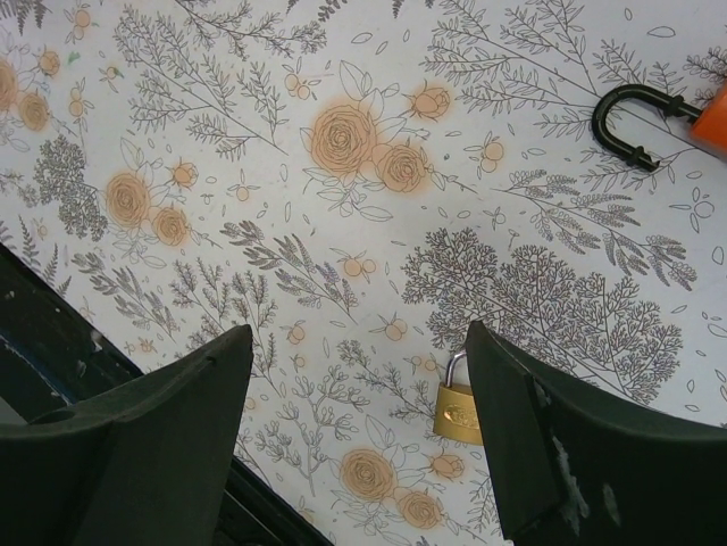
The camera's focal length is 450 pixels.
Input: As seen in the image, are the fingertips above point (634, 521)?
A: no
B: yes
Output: B
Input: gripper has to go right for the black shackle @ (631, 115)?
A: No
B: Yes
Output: B
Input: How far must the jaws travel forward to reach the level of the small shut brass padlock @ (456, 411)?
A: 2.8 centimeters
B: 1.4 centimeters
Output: A
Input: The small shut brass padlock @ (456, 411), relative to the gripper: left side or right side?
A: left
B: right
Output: B
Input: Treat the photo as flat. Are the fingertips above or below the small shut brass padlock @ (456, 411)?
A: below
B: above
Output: B
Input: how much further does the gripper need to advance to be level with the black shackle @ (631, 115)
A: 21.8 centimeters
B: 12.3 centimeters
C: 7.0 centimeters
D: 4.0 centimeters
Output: B
